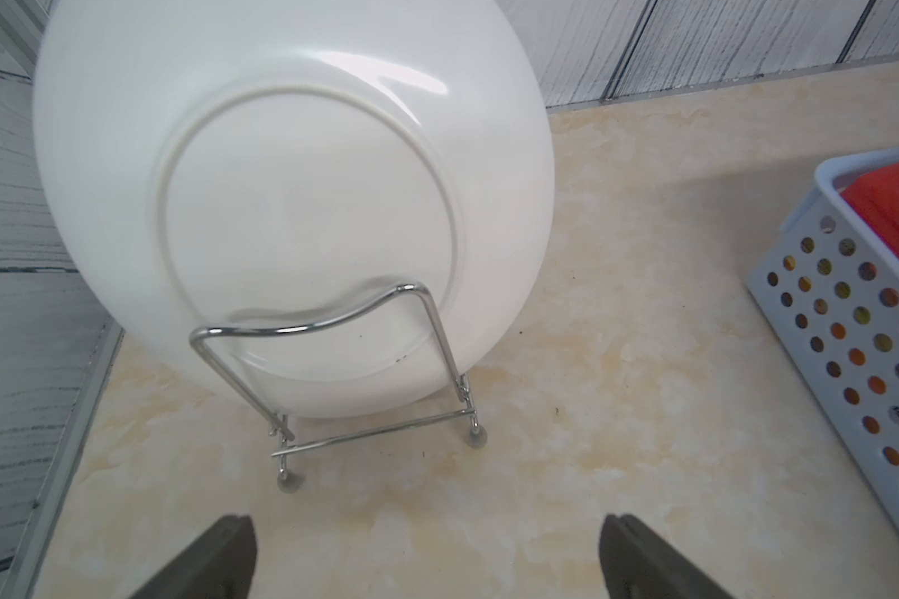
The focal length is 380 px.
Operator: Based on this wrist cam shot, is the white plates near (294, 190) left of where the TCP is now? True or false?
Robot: True.
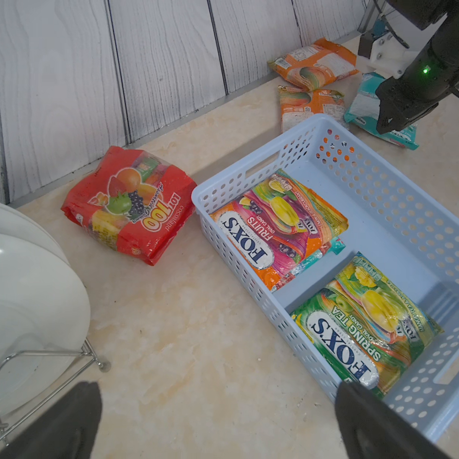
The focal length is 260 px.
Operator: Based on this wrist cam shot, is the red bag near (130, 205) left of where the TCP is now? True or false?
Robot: True.
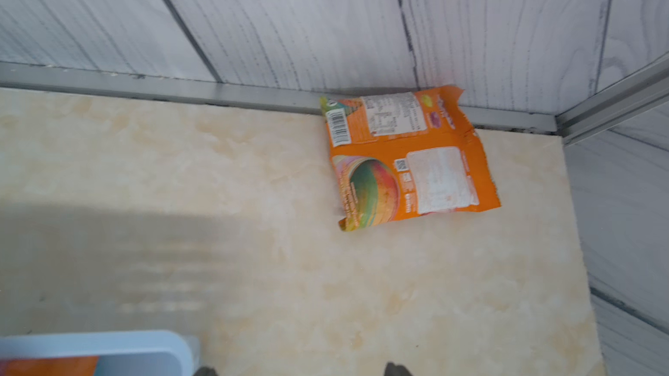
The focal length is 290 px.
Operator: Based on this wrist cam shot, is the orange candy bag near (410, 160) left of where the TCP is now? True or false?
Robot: False.
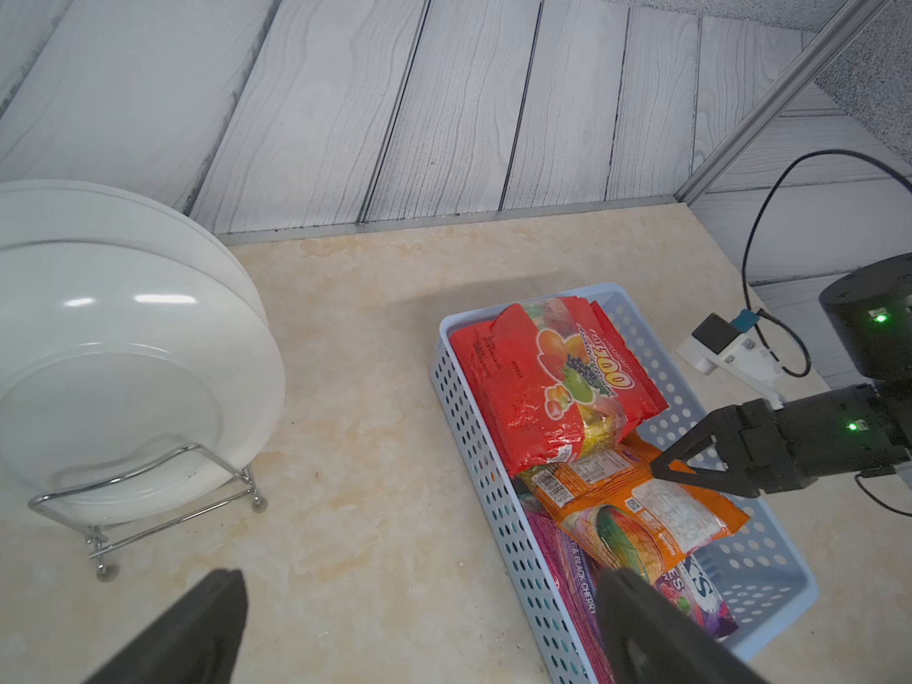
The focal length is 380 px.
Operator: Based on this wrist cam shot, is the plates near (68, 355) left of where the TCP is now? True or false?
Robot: True.
